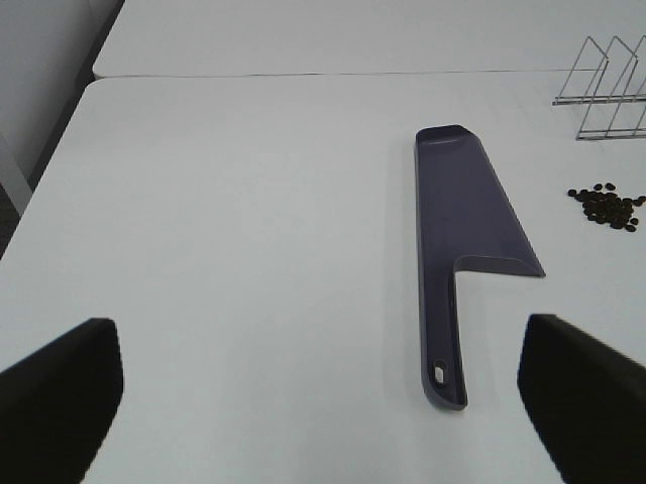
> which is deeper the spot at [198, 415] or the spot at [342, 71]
The spot at [342, 71]
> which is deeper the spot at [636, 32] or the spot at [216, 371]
The spot at [636, 32]
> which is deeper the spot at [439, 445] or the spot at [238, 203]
The spot at [238, 203]
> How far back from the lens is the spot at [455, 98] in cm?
66.8 centimeters
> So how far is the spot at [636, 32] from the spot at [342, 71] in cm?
49.1 centimeters
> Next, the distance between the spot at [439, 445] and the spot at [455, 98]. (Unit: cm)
45.6 centimeters
